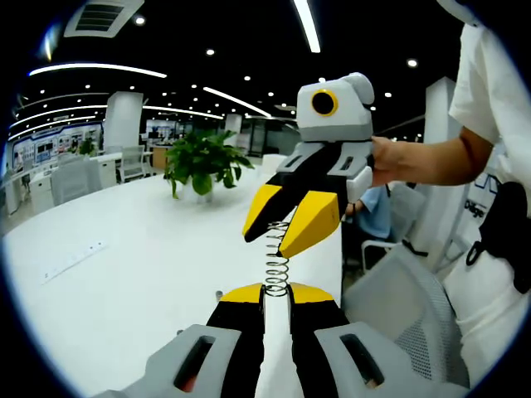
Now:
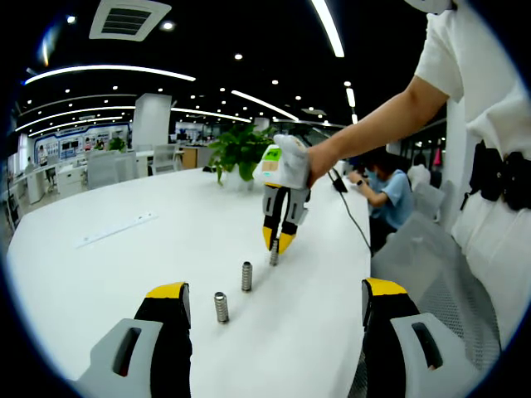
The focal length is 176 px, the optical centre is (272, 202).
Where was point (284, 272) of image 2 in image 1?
hidden
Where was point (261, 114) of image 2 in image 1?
[234, 110]
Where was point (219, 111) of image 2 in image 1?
[191, 108]
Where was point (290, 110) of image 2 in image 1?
[263, 107]
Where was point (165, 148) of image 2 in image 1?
[133, 150]
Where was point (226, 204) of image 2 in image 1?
[180, 225]
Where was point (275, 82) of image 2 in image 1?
[247, 78]
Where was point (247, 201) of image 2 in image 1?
[203, 219]
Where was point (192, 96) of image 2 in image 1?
[164, 93]
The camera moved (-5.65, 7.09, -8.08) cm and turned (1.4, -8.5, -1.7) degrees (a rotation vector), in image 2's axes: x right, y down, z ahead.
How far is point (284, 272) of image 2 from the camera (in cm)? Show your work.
In image 1: hidden, so can't triangulate
Depth ≈ 31.9 cm
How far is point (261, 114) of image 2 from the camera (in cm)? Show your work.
In image 1: (234, 110)
Lens distortion: too large to triangulate
Depth ≈ 573.2 cm
